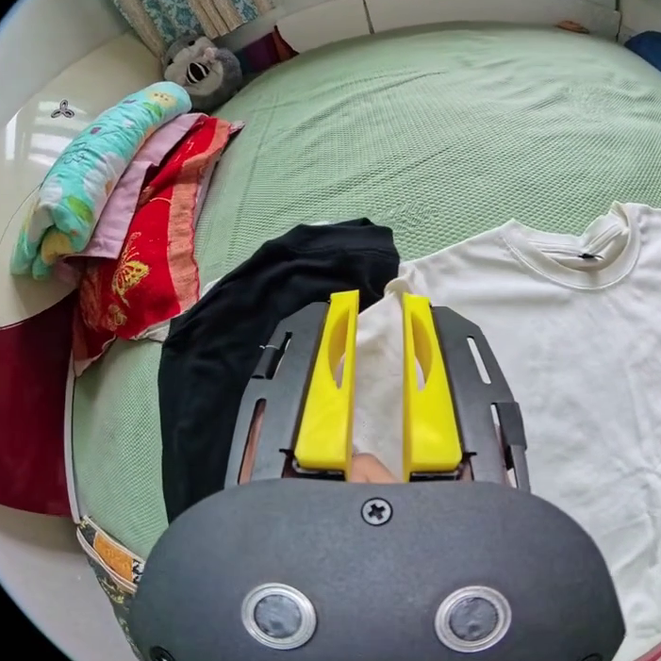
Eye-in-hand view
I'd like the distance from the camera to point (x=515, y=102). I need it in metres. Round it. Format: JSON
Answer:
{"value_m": 0.30}
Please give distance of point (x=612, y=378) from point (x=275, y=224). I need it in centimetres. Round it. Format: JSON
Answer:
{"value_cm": 49}
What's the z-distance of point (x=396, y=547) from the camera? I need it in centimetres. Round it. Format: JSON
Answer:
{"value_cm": 4}
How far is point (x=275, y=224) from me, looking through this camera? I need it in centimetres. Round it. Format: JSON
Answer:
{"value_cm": 40}
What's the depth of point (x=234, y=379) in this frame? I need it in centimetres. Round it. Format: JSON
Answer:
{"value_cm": 25}
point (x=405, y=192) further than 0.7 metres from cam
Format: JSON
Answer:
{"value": false}
